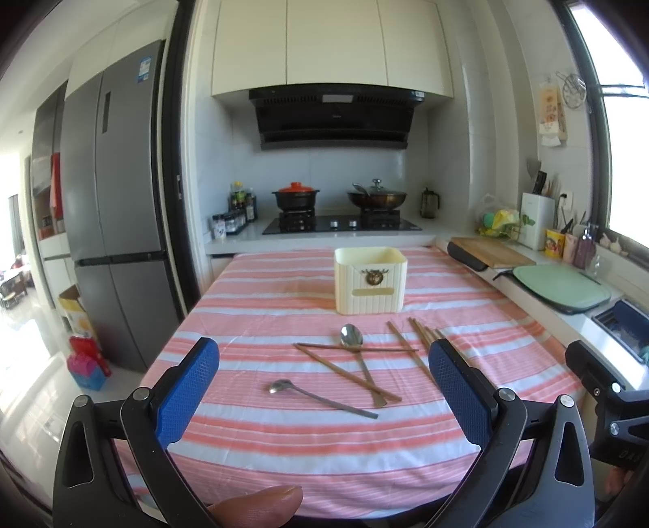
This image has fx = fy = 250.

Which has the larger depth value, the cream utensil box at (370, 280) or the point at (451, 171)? point at (451, 171)
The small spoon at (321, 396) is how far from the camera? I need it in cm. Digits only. 34.7
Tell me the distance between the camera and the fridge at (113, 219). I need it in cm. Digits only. 88.2
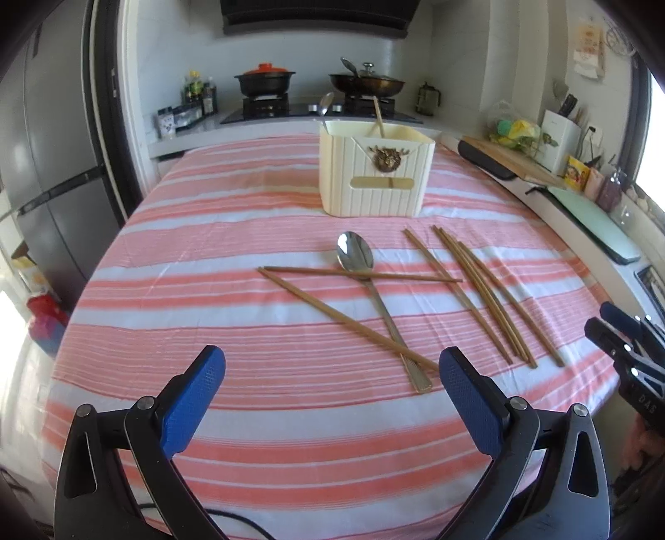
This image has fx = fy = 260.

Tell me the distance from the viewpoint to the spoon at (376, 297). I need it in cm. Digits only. 26.3
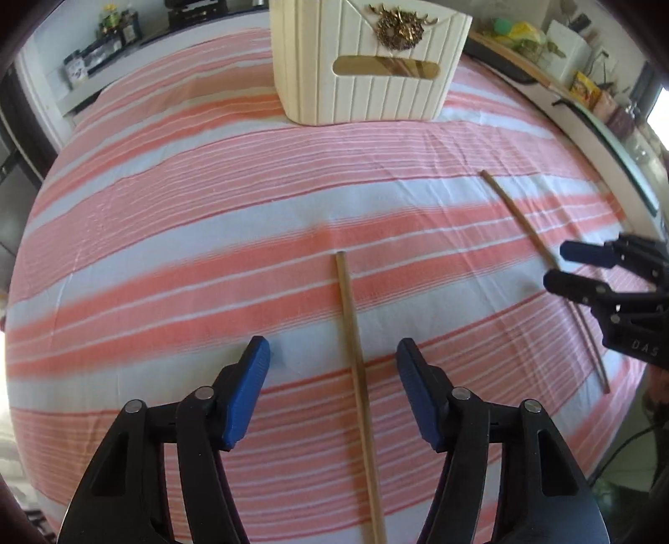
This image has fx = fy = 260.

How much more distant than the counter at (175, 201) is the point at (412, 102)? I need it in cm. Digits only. 3.6
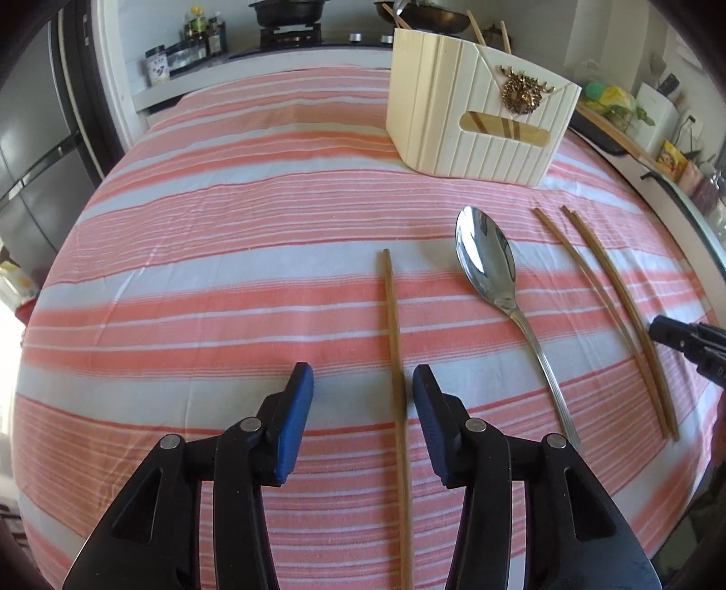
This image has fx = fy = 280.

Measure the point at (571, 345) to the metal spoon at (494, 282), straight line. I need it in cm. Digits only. 6.7
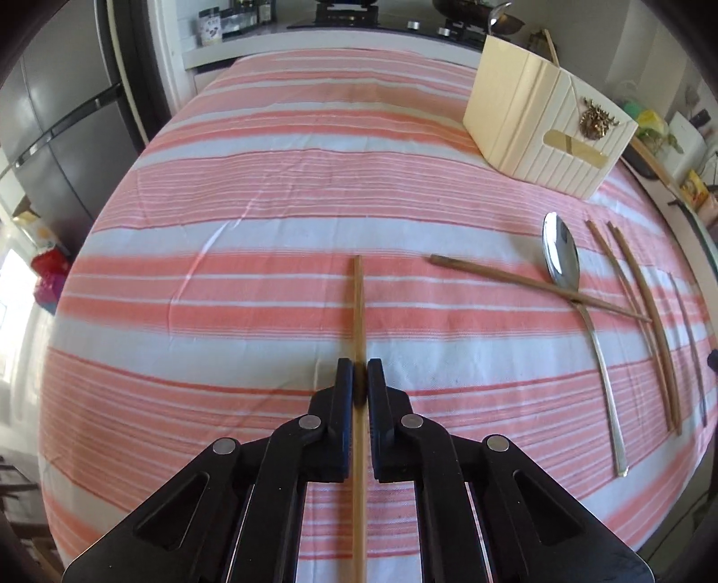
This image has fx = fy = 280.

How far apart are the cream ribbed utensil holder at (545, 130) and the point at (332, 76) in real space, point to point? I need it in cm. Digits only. 30.8
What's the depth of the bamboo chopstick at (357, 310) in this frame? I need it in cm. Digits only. 14.0
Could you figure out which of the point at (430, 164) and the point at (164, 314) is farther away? point at (430, 164)
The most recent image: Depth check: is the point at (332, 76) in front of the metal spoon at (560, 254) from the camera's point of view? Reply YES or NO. NO
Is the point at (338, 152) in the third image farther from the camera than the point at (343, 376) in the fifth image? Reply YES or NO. YES
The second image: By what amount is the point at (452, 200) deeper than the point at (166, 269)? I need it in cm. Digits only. 16.0
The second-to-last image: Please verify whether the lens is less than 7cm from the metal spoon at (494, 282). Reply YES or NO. NO
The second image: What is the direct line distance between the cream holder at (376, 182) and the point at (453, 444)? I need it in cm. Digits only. 32.6
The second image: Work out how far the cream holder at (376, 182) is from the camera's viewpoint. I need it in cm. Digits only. 34.2
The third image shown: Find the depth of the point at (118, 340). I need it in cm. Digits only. 11.1
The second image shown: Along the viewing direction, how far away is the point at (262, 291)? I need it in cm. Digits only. 26.5
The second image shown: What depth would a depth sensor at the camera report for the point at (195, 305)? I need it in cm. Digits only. 24.6
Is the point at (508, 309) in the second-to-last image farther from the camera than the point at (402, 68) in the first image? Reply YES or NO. NO
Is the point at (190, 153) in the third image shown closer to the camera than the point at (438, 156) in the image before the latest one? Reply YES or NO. YES
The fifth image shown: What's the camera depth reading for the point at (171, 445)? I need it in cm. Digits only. 9.8
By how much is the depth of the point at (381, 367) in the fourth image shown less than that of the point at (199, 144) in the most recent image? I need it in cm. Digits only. 8.4
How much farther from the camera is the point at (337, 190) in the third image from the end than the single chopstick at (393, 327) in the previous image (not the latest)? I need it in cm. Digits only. 2.2
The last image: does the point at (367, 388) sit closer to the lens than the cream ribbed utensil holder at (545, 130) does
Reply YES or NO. YES
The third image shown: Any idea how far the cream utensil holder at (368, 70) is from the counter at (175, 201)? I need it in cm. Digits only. 17.4
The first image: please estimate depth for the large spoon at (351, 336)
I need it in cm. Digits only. 46.7
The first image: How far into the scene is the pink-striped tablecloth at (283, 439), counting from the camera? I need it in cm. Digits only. 27.1
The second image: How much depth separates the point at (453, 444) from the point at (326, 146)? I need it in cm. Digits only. 16.7
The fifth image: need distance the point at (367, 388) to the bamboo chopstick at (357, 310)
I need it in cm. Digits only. 4.4
